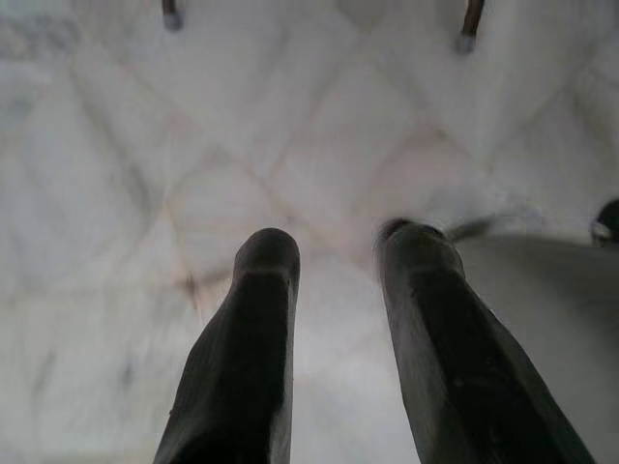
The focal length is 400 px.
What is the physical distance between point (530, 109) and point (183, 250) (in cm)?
57.0

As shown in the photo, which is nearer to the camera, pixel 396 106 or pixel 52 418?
pixel 396 106

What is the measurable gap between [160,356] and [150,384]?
5.4 cm

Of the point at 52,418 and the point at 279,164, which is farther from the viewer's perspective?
the point at 52,418

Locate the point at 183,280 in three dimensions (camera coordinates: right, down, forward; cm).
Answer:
(-21.5, 8.5, 64.7)

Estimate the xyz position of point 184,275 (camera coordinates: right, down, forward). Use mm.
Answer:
(-213, 75, 646)

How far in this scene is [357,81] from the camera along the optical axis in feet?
1.927

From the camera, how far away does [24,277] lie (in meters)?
0.684

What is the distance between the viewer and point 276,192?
0.616 m

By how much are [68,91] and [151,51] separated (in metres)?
0.160

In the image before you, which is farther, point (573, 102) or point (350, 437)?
point (350, 437)

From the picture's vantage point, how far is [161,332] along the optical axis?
65.7cm

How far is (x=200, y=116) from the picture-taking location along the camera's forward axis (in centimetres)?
62.3

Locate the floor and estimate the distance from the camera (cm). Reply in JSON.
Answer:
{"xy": [116, 144], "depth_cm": 64.5}

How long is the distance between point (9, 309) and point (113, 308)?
0.202 meters

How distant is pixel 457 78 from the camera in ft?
1.873

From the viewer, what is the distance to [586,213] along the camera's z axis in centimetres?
56.7

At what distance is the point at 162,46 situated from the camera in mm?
623
